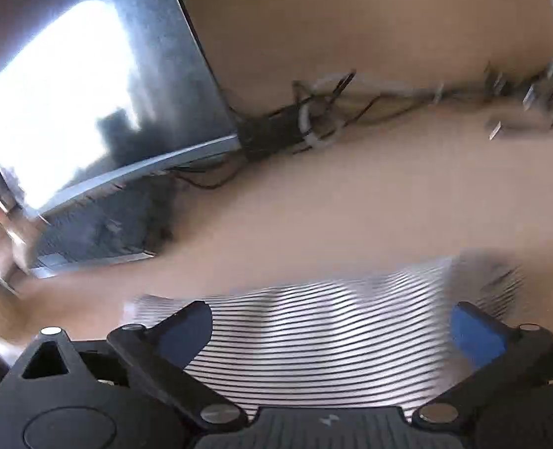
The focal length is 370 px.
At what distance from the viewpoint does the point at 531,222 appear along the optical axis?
244mm

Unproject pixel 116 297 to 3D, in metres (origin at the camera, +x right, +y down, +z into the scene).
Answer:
(-0.225, 0.100, 0.477)

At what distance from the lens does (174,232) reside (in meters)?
0.523

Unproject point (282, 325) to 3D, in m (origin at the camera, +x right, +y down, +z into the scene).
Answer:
(0.003, 0.076, 0.275)

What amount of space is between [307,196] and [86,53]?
31.9 cm

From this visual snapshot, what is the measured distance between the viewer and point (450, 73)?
1.328 ft

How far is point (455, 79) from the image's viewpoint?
1.338 feet

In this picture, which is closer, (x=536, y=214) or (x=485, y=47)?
(x=536, y=214)

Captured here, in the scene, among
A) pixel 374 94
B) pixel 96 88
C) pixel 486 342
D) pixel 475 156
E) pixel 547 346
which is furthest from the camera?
pixel 374 94

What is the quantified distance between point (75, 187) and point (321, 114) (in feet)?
1.354

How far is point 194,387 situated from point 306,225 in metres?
0.322

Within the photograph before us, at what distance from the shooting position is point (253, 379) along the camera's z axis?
0.253 meters

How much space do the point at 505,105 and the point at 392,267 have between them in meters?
0.258

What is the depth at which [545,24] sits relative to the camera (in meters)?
0.301

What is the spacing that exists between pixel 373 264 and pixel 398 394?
0.428 feet

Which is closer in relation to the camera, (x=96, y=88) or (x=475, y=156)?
(x=475, y=156)

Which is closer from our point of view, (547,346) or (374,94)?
(547,346)

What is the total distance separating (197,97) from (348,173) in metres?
0.189

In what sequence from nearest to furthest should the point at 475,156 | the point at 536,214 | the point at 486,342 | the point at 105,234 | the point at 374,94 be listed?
the point at 486,342, the point at 536,214, the point at 475,156, the point at 374,94, the point at 105,234

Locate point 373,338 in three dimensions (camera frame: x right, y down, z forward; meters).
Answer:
(0.060, 0.073, 0.223)

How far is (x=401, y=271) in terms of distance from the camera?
0.835ft

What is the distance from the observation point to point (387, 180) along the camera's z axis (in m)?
0.374

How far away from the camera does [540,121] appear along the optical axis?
31.5 cm
